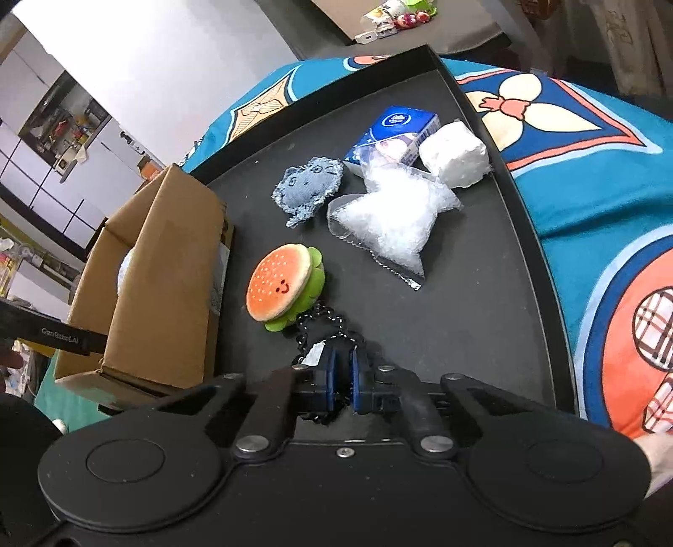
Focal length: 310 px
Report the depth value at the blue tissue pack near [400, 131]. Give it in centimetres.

21.5

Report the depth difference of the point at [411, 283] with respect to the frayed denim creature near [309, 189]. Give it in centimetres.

-6.4

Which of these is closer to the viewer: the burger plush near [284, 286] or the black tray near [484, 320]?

black tray

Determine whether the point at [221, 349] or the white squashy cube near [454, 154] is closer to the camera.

white squashy cube near [454, 154]

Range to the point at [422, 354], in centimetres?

15.8

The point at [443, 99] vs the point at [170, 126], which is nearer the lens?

point at [443, 99]

